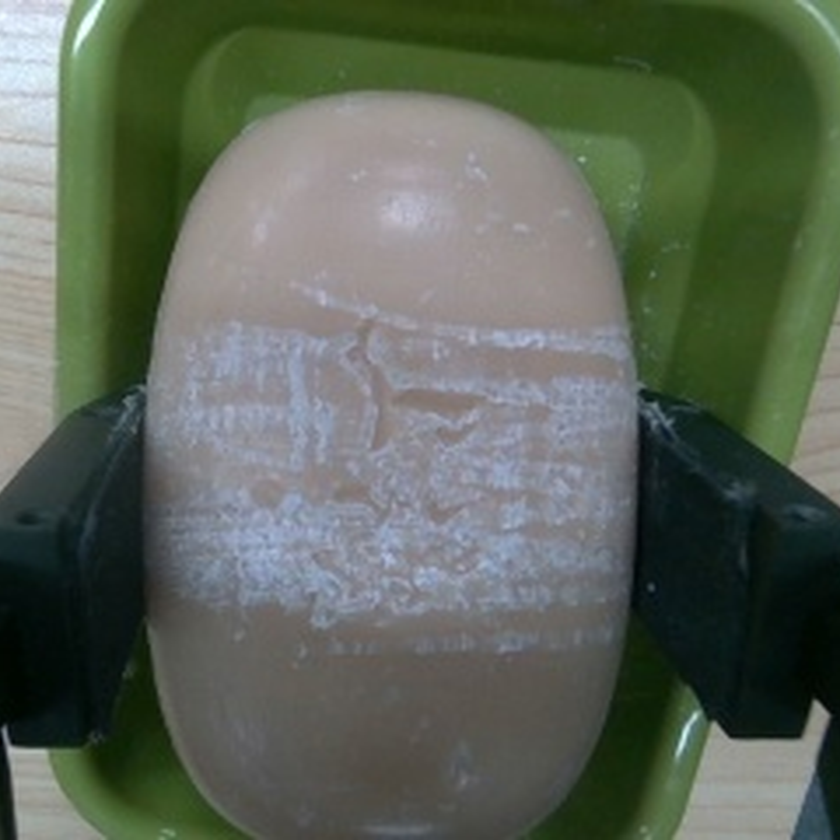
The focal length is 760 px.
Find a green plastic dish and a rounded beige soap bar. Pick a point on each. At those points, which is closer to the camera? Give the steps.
Green plastic dish: pixel (708, 103), depth ≈ 10.0 cm
Rounded beige soap bar: pixel (393, 446), depth ≈ 7.2 cm
Compare the depths: 7.2 < 10.0
Closer to the camera: rounded beige soap bar
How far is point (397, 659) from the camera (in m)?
0.074
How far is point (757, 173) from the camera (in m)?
0.096
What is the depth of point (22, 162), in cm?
12.3
